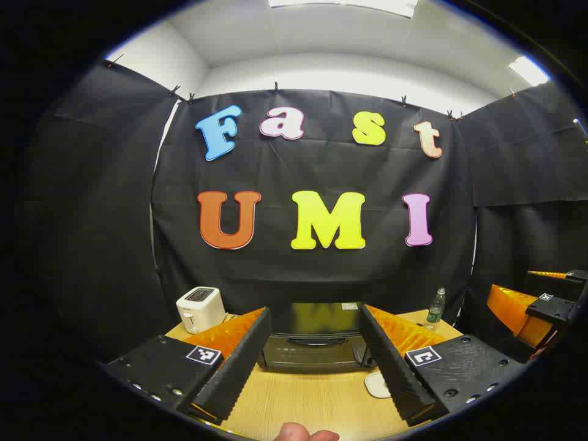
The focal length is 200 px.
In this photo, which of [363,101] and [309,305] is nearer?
[309,305]

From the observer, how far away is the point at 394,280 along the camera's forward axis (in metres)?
0.761

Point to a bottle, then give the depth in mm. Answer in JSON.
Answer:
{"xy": [436, 306], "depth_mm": 461}

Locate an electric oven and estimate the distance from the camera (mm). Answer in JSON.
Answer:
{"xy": [313, 343], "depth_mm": 334}

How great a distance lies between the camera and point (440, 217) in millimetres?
754

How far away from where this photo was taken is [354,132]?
82.0 centimetres

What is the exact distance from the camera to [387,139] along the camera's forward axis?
2.637 feet

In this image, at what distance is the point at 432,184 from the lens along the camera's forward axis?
752 millimetres

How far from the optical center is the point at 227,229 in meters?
0.834

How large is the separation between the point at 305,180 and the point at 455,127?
3.267 feet

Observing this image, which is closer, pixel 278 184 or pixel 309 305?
pixel 309 305

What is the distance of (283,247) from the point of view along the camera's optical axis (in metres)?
0.817

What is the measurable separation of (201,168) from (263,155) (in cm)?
30.7

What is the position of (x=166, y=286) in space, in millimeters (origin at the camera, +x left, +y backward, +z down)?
(649, -774, 360)

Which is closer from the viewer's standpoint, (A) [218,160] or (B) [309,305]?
(B) [309,305]

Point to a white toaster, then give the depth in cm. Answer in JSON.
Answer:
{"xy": [200, 308], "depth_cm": 51.0}

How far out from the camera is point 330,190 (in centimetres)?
82.0

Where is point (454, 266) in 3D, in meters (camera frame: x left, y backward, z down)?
(-0.796, -0.711, 0.264)

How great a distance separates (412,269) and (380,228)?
278mm

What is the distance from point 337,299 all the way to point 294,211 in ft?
1.555
